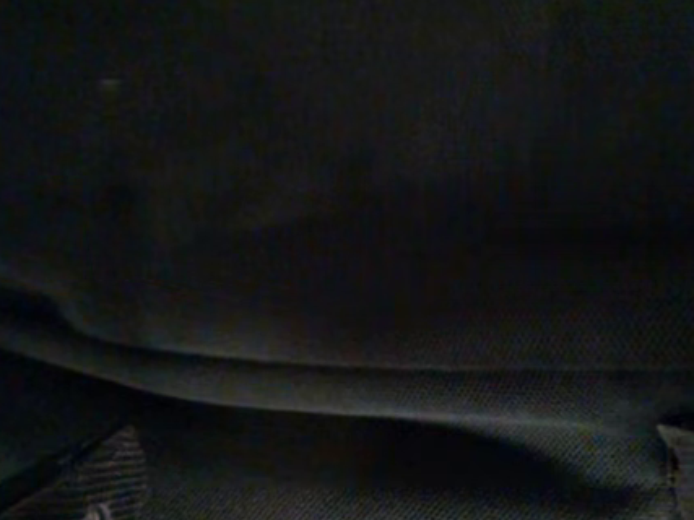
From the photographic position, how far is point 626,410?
0.302ft

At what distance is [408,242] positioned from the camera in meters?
0.102

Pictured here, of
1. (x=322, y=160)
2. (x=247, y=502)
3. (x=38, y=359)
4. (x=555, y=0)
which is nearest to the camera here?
(x=555, y=0)

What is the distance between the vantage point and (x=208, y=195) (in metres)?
0.118

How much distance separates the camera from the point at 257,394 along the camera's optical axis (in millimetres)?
125

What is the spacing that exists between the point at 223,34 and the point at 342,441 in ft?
0.294

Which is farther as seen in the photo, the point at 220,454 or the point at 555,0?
the point at 220,454

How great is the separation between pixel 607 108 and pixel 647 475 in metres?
0.069

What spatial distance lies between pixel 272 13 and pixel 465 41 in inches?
1.50

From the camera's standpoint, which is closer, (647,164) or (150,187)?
(647,164)

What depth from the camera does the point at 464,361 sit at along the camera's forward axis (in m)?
0.103

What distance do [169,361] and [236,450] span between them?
0.027 metres

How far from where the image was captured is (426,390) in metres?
0.107

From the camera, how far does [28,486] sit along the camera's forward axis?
0.073 metres

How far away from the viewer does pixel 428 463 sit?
0.111m

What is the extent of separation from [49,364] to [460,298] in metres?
0.114

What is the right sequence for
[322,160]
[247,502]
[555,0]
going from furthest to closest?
[247,502], [322,160], [555,0]

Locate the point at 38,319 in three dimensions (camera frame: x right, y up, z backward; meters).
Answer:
(-0.081, -0.016, -0.146)

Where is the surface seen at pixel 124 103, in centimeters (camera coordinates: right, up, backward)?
(-4.9, 3.5, -12.1)

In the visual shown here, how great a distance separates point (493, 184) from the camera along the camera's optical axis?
0.094 meters

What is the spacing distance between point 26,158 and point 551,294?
0.128 metres

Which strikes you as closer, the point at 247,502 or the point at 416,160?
the point at 416,160

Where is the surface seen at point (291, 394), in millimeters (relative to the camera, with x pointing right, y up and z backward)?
(-12, -31, -122)
